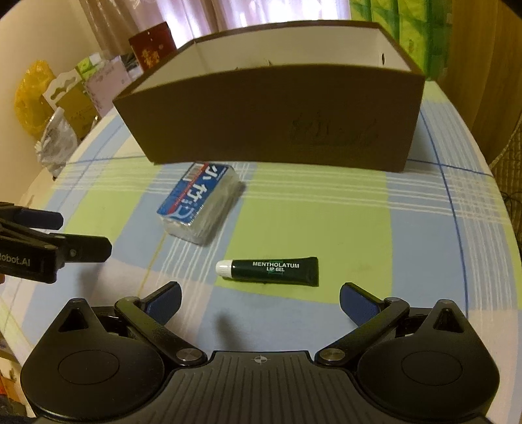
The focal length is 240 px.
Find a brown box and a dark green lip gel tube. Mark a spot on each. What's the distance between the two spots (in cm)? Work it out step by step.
Brown box: at (316, 92), depth: about 18.4 cm
Dark green lip gel tube: at (301, 271), depth: about 18.8 cm
Difference in the image plane: about 15.2 cm
Depth difference = 18.8 - 18.4 = 0.4 cm
Total distance = sqrt(difference in the image plane^2 + depth difference^2) = sqrt(15.2^2 + 0.4^2) = 15.2 cm
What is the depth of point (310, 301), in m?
0.181
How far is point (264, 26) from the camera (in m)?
0.315
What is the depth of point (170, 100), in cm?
22.4
